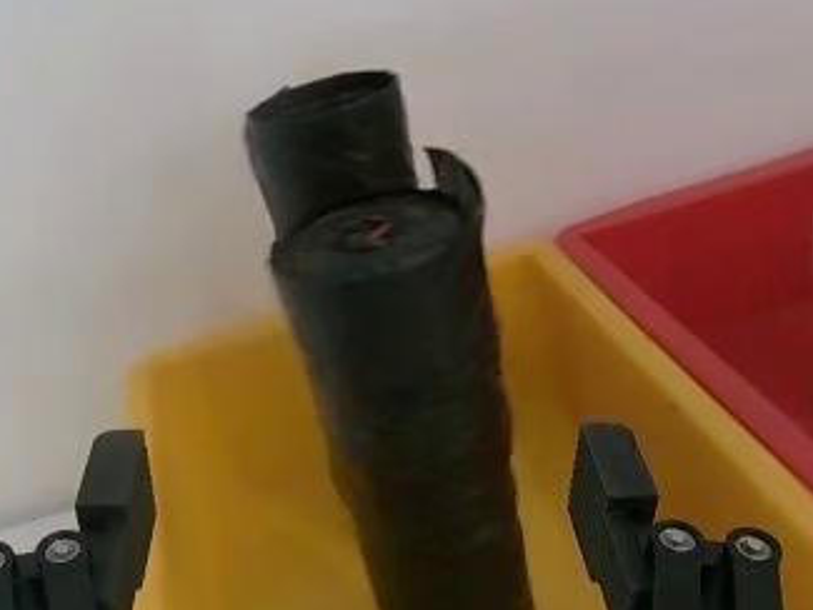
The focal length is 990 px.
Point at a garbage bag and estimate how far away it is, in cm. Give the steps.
Pixel: (411, 428)
Edge pixels: (324, 431), (508, 407)
Span in the image = sqrt((508 - 324)**2 + (431 - 407)**2) = 186 px
Actual span ~ 4.3 cm
Distance from the camera = focal length * actual span / span in the image = 990 * 4.3 / 186 = 22.9 cm
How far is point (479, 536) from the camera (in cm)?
23.9
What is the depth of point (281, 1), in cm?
35.8
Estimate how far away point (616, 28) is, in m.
0.390
